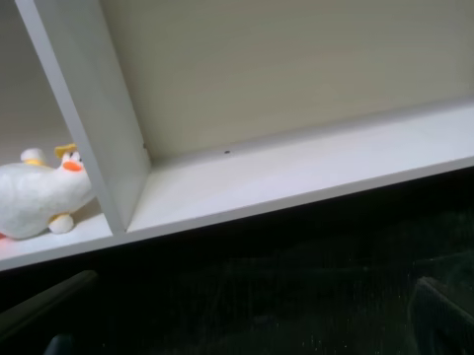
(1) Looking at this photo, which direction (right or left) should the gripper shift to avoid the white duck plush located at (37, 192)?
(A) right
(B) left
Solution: A
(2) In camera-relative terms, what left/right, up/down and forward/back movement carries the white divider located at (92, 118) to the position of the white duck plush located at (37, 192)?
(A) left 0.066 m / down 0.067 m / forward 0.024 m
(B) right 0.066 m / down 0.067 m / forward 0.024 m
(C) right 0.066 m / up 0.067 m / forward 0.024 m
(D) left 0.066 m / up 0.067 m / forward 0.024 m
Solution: A
